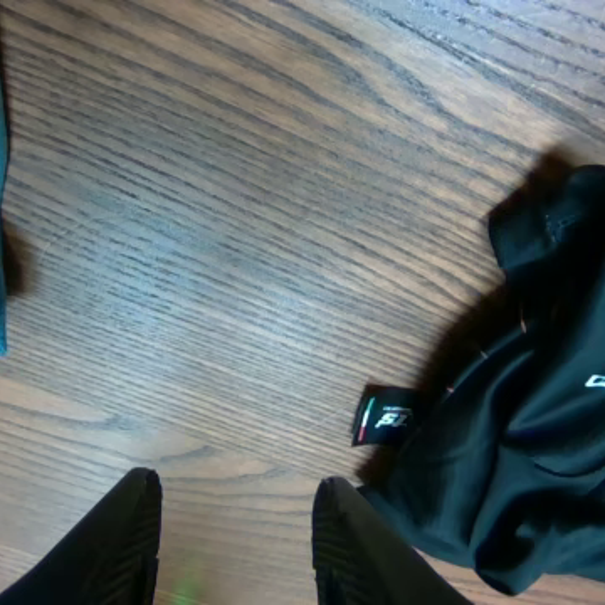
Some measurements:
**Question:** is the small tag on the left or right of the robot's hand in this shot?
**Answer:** Right.

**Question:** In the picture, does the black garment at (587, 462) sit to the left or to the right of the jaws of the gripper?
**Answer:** Right.

